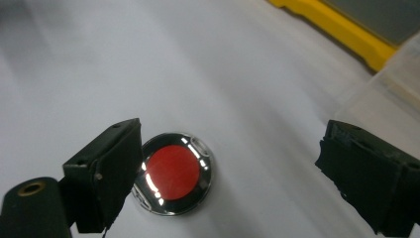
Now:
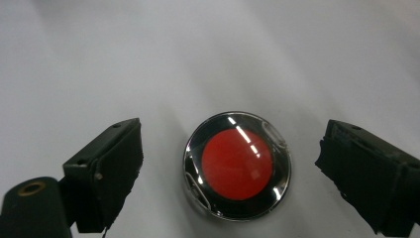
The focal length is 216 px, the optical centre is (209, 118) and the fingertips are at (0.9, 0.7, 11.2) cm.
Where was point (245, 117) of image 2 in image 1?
[178, 136]
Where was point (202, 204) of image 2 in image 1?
[145, 206]
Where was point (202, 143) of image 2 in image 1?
[148, 157]
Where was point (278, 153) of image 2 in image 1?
[203, 159]
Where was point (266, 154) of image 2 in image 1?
[194, 161]
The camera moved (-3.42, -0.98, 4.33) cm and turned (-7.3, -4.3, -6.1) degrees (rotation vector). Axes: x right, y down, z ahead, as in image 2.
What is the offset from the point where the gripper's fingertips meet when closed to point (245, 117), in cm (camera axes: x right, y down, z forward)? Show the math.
Match in image 1: (178, 136)
Lens distortion: small
Without the rotation = (178, 136) rotated by (7.3, 4.3, 6.1) degrees = (194, 106)
Disparity in x = 194 - 245 = -51 px
Pixels from centre = 194 - 209 = -15 px
Depth = (focal length * move right - pixels from centre * move ahead) / disparity = (216 * (-3.42) - (-15) * 4.33) / (-51) = (-738.72 - (-64.95)) / (-51) = -673.77 / (-51) = 13.2 cm
Right of the camera = (x - centre x) * depth / focal length = (245 - 209) * 13.2 / 216 = 2.2 cm
Down from the camera = (y - centre y) * depth / focal length = (117 - 118) * 13.2 / 216 = -0.1 cm
Offset = (right, down, depth) - fingertips = (2.2, -0.1, 13.2) - (0.9, 0.7, 11.2) = (1.3, -0.8, 2.0) cm
If I closed now, would that point be between the fingertips? no
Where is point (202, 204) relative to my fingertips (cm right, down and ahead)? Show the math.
Match in image 1: (145, 206)
Lens distortion: small
Without the rotation = (145, 206) rotated by (7.3, 4.3, 6.1) degrees = (157, 168)
Disparity in x = 157 - 202 = -45 px
Pixels from centre = 157 - 209 = -52 px
Depth = (focal length * move right - pixels from centre * move ahead) / disparity = (216 * (-3.42) - (-52) * 4.33) / (-45) = (-738.72 - (-225.16)) / (-45) = -513.56 / (-45) = 11.4 cm
Right of the camera = (x - centre x) * depth / focal length = (202 - 209) * 11.4 / 216 = -0.4 cm
Down from the camera = (y - centre y) * depth / focal length = (204 - 118) * 11.4 / 216 = 4.5 cm
Offset = (right, down, depth) - fingertips = (-0.4, 4.5, 11.4) - (0.9, 0.7, 11.2) = (-1.3, 3.8, 0.2) cm
If I closed now, would that point be between the fingertips? no
